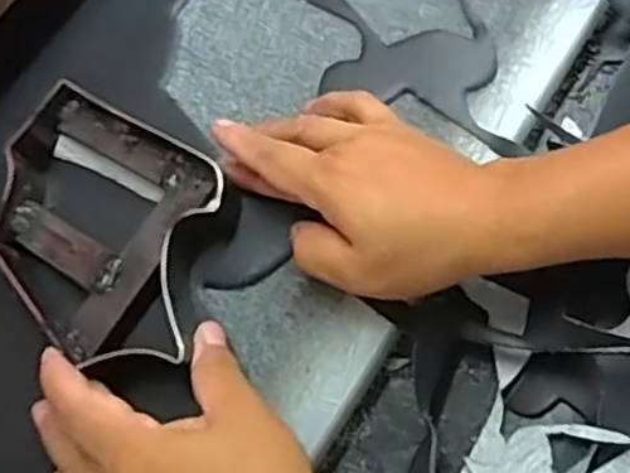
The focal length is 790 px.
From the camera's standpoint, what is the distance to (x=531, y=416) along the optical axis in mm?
403

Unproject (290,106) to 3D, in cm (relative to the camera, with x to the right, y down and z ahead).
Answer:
(-1.0, -7.3, 44.9)

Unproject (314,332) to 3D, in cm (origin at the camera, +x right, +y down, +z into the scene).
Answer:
(0.3, 4.8, 41.0)

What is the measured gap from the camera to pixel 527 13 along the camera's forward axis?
0.438 metres

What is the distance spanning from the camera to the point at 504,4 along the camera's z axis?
44.0 cm

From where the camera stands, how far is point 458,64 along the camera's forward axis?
43.6cm

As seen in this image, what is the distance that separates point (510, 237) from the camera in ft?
1.134

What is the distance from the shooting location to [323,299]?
1.355 feet

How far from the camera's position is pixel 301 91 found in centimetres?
45.1

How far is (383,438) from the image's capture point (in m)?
0.422

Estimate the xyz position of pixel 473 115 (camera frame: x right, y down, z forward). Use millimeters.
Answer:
(89, -67, 424)

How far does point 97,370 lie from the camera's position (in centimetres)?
40.4
